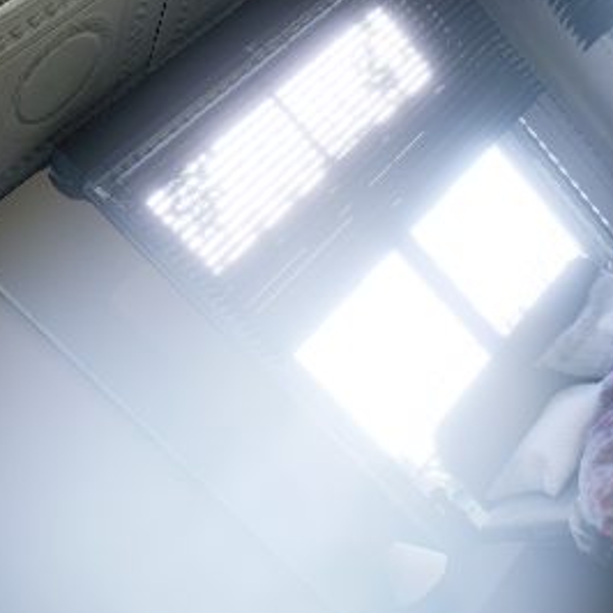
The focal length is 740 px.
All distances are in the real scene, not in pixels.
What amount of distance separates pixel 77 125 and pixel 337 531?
6.15ft

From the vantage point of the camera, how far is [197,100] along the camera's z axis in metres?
3.35

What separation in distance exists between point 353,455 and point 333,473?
0.41ft

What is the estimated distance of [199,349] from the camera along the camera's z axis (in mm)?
3020

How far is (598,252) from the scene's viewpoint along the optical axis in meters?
4.05

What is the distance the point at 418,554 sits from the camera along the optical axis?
264cm

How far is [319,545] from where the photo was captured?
9.60ft

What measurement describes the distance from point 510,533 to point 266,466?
1.06 meters

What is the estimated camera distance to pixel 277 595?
2.79m

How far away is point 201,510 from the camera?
280cm

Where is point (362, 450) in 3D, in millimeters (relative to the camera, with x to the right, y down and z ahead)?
(246, 634, 3111)

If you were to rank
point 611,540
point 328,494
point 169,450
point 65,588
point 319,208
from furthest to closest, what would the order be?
point 319,208 → point 328,494 → point 169,450 → point 65,588 → point 611,540

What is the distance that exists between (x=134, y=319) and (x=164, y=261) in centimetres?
27

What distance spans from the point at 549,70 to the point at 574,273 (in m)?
1.16

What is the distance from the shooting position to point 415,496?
10.3 ft

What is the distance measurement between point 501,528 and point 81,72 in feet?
7.63

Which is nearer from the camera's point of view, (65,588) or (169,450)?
(65,588)

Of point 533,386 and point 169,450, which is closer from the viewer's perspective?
point 169,450

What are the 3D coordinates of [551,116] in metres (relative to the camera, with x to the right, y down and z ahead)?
(1.30, -0.94, 4.16)

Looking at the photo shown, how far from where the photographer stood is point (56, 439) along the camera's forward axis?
106 inches

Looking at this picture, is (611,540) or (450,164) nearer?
(611,540)

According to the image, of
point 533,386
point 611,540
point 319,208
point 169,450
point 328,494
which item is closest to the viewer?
point 611,540

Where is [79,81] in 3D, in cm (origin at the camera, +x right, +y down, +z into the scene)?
(-76, -72, 272)
